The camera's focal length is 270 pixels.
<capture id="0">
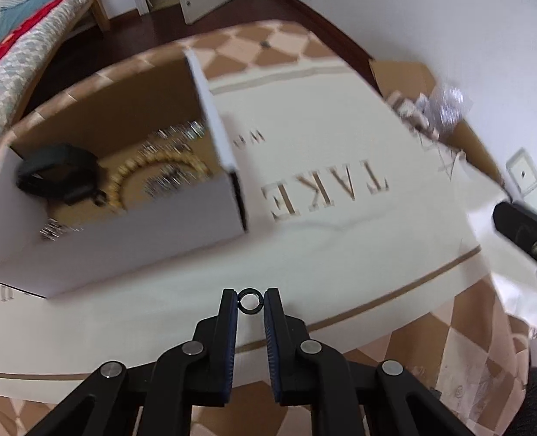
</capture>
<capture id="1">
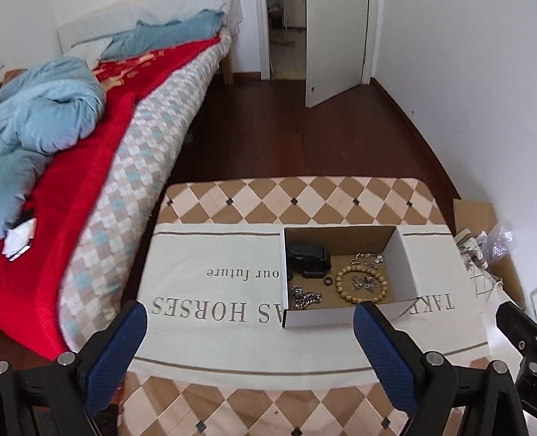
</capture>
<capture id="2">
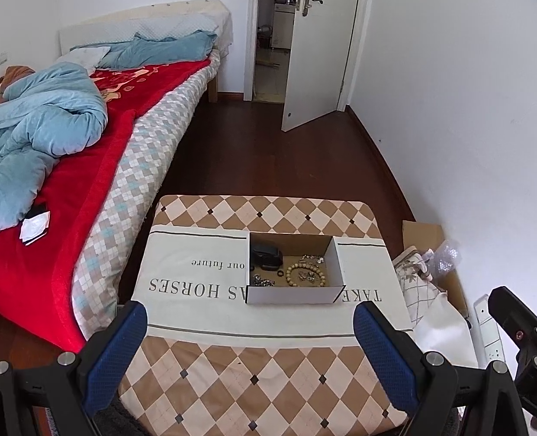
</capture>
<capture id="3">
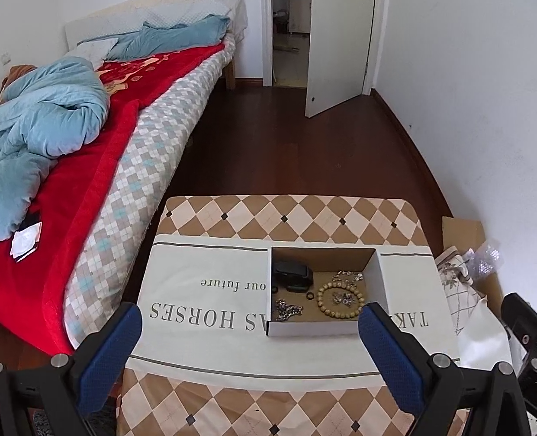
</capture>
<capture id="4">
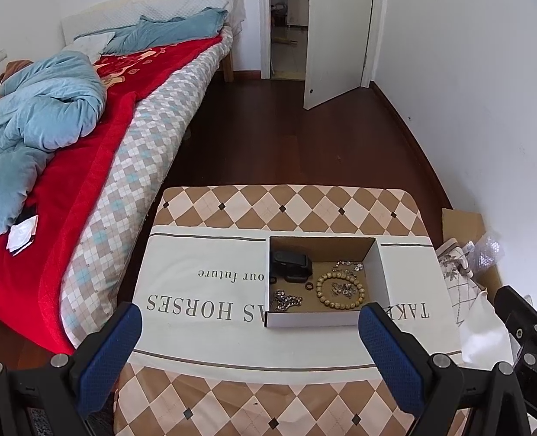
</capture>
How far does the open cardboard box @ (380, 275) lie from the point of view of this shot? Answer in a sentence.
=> The open cardboard box @ (380, 275) appears at a camera distance of 0.373 metres.
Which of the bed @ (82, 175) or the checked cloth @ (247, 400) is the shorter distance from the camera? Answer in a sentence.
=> Between the checked cloth @ (247, 400) and the bed @ (82, 175), the nearer to the camera turns out to be the checked cloth.
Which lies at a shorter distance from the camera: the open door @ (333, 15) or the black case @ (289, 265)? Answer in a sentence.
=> Of the open door @ (333, 15) and the black case @ (289, 265), the lower depth value goes to the black case.
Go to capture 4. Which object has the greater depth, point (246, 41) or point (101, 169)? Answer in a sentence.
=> Of point (246, 41) and point (101, 169), the one sitting further away is point (246, 41).
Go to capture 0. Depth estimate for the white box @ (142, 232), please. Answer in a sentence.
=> Seen from the camera, the white box @ (142, 232) lies at a depth of 0.125 metres.
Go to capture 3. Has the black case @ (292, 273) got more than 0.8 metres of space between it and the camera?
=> No.
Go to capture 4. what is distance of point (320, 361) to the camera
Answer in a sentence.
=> The camera sees point (320, 361) at a depth of 0.345 metres.
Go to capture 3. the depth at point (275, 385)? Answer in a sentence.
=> The distance between the lens and point (275, 385) is 0.330 metres.
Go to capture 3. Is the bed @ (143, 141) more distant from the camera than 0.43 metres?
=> Yes.
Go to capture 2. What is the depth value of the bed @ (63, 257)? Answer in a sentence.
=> The bed @ (63, 257) lies at roughly 0.431 metres from the camera.
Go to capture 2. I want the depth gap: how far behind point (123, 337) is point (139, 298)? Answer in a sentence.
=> Relative to the camera, point (139, 298) is deeper than point (123, 337) by 0.381 metres.
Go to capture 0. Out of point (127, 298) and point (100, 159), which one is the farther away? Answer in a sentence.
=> Of the pair point (127, 298) and point (100, 159), the one farther out is point (100, 159).
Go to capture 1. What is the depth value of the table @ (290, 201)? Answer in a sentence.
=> The estimated depth of the table @ (290, 201) from the camera is 0.497 metres.
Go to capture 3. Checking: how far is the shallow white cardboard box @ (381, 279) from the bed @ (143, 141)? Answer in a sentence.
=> The estimated distance from the bed @ (143, 141) to the shallow white cardboard box @ (381, 279) is 0.692 metres.
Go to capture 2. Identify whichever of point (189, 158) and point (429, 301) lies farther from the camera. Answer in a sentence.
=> Comparing how far point (189, 158) and point (429, 301) are from the camera, the farther is point (189, 158).
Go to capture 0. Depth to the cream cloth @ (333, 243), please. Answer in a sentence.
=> In camera coordinates, the cream cloth @ (333, 243) has a depth of 0.173 metres.
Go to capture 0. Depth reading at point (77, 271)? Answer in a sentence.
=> From where the picture was taken, point (77, 271) is about 0.134 metres away.
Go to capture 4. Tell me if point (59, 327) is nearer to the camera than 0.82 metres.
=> Yes.
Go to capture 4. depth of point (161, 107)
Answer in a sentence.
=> Point (161, 107) is at a depth of 0.770 metres.
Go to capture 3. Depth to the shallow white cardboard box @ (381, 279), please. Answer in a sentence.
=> Along the camera's viewing axis, the shallow white cardboard box @ (381, 279) is 0.377 metres out.
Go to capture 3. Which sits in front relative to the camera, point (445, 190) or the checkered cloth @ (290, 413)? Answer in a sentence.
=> The nearer to the camera, of point (445, 190) and the checkered cloth @ (290, 413), is the checkered cloth @ (290, 413).
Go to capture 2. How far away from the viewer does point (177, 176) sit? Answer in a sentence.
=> The depth at point (177, 176) is 1.419 metres.
